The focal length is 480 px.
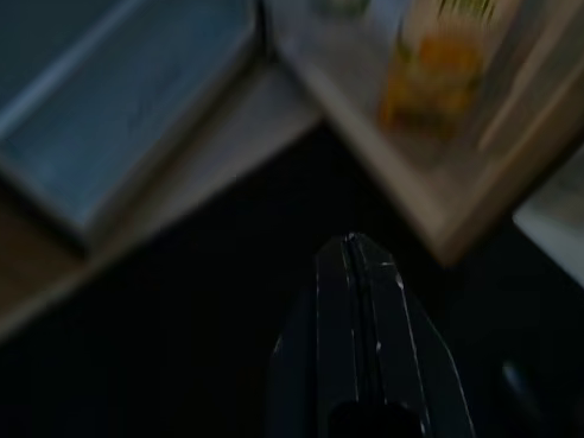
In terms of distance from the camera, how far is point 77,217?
2.284 ft

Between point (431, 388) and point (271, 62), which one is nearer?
point (431, 388)

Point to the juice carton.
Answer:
[455, 24]

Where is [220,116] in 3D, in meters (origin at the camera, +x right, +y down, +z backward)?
(-0.128, -0.183, -0.853)

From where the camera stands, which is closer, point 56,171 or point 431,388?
point 431,388

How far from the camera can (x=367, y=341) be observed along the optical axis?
7.3 centimetres

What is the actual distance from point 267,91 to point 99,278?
0.426 meters

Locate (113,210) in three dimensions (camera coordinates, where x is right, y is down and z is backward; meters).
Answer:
(-0.276, -0.013, -0.749)

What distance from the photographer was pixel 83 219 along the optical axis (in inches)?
27.70

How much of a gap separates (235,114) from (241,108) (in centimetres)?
1.6

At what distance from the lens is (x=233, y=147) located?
82.7 cm

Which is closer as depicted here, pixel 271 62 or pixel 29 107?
pixel 29 107

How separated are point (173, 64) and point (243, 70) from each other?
0.166 m

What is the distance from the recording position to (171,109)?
0.753m

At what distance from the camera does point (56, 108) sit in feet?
1.873

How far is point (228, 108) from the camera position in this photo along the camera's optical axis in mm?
859

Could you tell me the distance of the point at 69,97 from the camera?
57.8cm

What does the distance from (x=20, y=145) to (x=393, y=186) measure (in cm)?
49.1
